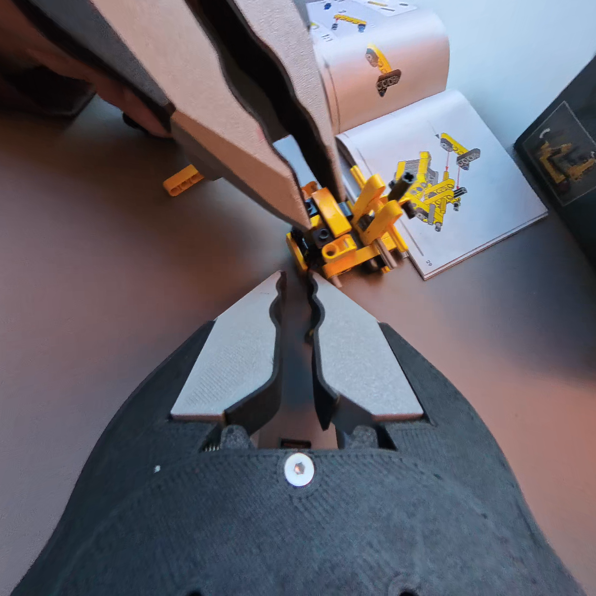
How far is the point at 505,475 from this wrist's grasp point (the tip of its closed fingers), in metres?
0.12

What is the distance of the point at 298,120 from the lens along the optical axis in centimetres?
10.4

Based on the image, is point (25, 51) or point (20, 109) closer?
point (25, 51)

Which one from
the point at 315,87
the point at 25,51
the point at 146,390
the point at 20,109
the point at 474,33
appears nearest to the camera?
the point at 146,390

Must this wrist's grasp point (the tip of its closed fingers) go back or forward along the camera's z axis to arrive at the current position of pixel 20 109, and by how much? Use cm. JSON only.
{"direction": "forward", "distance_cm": 2.2}

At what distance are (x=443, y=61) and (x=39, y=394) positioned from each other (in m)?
0.33

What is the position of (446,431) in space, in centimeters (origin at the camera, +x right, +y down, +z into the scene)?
(3.6, 3.2, 6.0)

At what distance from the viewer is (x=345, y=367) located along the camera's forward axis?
7.7cm

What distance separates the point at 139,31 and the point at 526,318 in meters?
0.22

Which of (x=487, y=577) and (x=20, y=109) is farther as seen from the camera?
(x=20, y=109)

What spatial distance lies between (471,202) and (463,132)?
57mm

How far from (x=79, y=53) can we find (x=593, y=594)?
11.92 inches

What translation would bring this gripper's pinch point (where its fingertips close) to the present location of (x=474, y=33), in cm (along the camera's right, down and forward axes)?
(14.8, -20.7, 5.6)

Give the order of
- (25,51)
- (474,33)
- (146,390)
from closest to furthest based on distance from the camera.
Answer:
(146,390)
(25,51)
(474,33)

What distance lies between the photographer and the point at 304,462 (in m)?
0.05

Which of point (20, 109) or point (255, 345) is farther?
point (20, 109)

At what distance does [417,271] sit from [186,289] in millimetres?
144

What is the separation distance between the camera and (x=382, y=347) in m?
0.08

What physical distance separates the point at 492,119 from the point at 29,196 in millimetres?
329

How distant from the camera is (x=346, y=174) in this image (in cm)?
17.2

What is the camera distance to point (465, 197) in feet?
0.56

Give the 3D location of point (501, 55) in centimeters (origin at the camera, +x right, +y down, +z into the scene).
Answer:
(16.6, -19.8, 20.4)

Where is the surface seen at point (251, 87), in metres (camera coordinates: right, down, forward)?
(-0.021, -0.097, 0.115)

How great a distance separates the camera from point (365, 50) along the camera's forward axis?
0.539 feet

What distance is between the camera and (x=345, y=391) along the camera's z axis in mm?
70

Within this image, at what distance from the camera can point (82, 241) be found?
157mm

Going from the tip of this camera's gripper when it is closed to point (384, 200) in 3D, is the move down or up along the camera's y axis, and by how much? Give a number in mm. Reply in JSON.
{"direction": "up", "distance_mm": 38}
